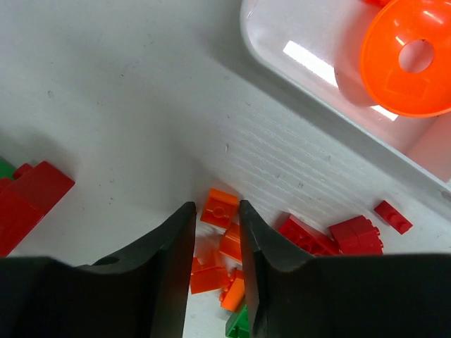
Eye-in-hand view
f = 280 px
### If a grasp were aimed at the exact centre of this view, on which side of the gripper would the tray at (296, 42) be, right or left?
right

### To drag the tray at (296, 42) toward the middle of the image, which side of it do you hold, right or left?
left

